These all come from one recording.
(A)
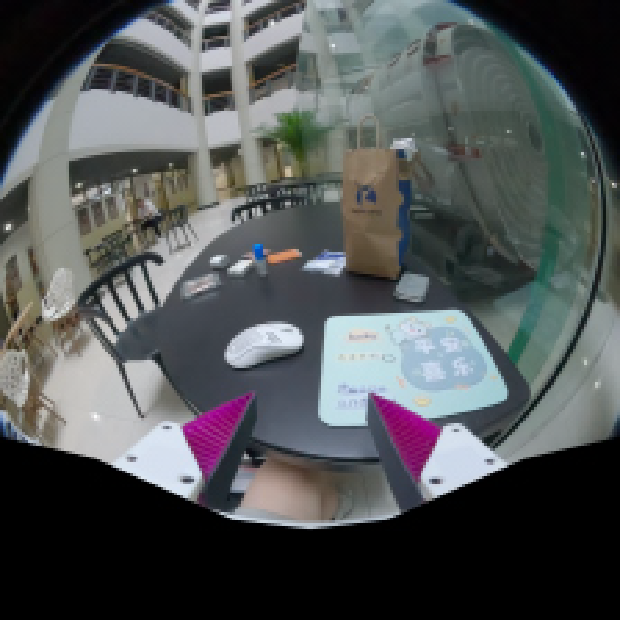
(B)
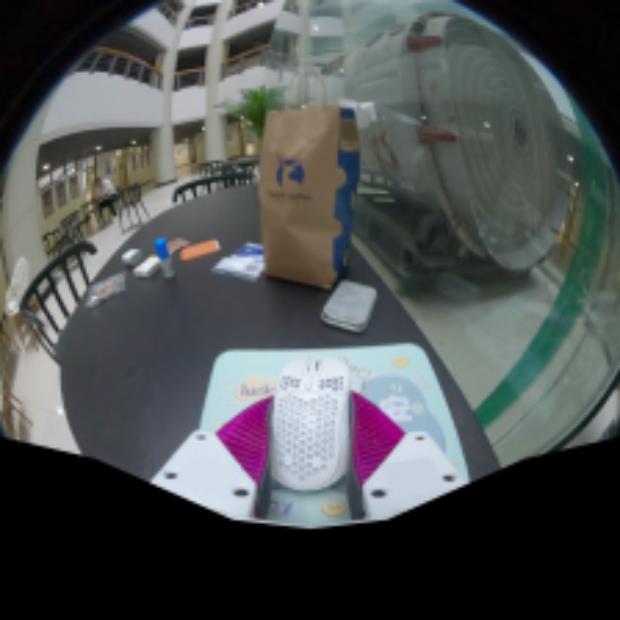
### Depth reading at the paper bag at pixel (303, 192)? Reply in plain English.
That's 30.0 cm.

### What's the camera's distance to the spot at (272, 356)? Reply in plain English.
Its depth is about 29.0 cm.

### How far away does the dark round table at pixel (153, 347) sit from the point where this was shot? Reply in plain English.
Around 29.1 cm.

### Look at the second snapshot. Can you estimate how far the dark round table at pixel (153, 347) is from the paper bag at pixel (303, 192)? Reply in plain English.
Straight line: 30.2 cm.

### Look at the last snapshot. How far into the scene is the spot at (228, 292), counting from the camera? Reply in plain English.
It's roughly 39.5 cm from the lens.

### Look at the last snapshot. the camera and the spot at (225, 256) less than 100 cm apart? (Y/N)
Y

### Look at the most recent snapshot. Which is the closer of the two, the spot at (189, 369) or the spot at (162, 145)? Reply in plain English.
The spot at (189, 369) is the nearer one.

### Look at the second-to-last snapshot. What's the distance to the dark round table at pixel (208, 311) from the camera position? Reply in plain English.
The dark round table at pixel (208, 311) sits about 50.0 cm away.

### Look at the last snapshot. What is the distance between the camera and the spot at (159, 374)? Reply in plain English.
Around 25.7 cm.

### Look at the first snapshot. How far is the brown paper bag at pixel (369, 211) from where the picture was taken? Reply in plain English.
Somewhere near 45.7 cm.

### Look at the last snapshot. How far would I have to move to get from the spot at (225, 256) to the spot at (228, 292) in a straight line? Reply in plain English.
Somewhere around 14.4 cm.

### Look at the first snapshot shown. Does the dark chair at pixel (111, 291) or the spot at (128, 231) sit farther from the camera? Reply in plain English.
Farther: the spot at (128, 231)

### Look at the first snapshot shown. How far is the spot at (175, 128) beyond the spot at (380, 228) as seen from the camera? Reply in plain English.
About 395.4 cm further away.

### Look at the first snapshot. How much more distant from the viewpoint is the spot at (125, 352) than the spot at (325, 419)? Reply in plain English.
59.8 cm.

